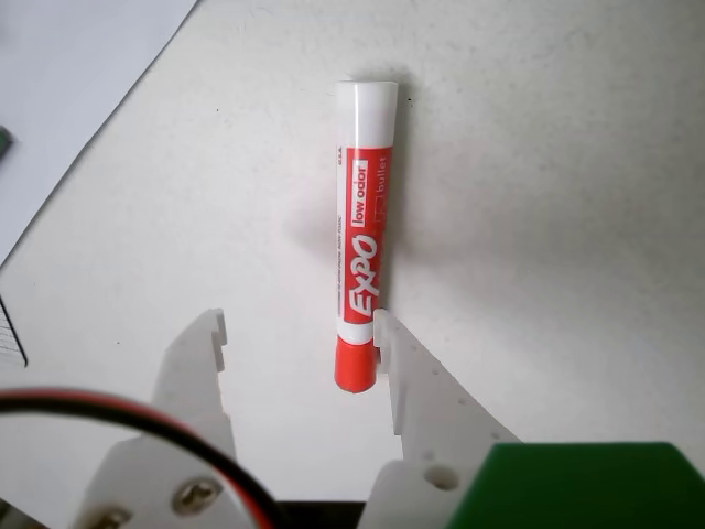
Quick one: depth of the marker? [inches]

4.7 inches

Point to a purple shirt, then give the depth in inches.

No purple shirt in view, so I can't say.

